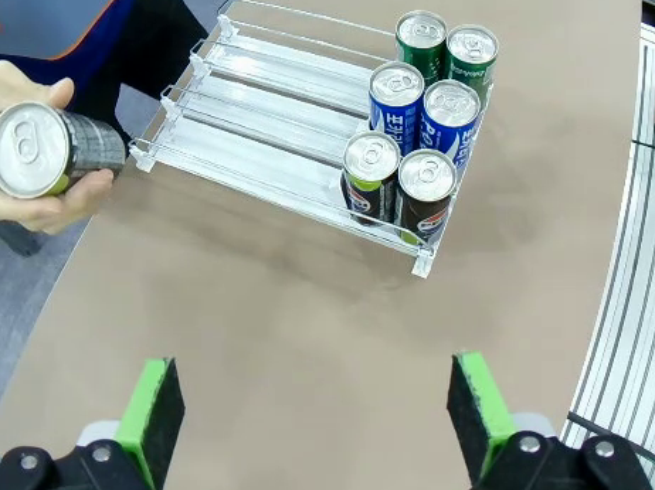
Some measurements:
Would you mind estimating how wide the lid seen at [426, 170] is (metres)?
0.050 meters
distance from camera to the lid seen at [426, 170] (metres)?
0.437 meters
